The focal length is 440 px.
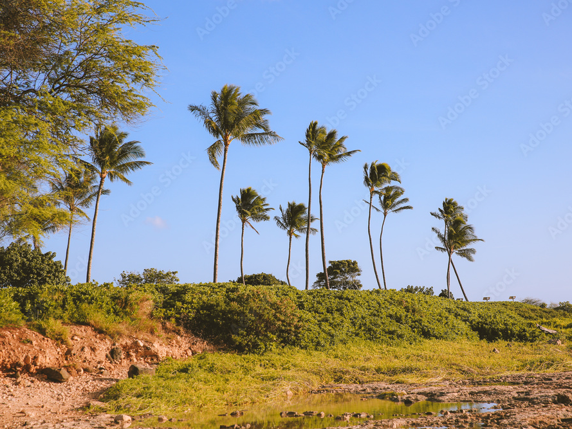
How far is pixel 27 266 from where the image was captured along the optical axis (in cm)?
2308

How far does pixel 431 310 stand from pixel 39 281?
20057mm

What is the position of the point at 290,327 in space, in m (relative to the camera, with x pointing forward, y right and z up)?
(14.37, 0.15, -3.72)

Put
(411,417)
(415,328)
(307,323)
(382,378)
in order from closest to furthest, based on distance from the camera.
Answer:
(411,417) → (382,378) → (307,323) → (415,328)

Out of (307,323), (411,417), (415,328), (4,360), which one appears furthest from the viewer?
(415,328)

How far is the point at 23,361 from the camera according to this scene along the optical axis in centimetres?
981

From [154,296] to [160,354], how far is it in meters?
2.42

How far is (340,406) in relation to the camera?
899 cm

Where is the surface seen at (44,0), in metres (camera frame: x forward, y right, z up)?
(12.25, -6.67, 5.93)

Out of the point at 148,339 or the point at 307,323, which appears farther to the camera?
the point at 307,323

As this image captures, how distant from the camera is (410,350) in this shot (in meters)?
15.6

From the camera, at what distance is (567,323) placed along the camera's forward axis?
25.6m

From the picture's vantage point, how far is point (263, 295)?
14960 millimetres

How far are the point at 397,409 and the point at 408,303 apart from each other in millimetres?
11896

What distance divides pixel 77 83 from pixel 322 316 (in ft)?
37.2

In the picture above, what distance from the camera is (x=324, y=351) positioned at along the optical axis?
14.5 m

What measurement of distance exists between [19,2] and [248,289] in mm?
10944

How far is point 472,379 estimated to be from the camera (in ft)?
37.9

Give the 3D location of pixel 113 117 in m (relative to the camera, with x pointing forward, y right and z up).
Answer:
(13.80, -5.39, 3.04)

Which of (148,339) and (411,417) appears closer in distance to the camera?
(411,417)

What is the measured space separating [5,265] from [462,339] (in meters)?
22.4

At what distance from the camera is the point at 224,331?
1392 centimetres

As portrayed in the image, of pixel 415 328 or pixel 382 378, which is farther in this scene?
pixel 415 328
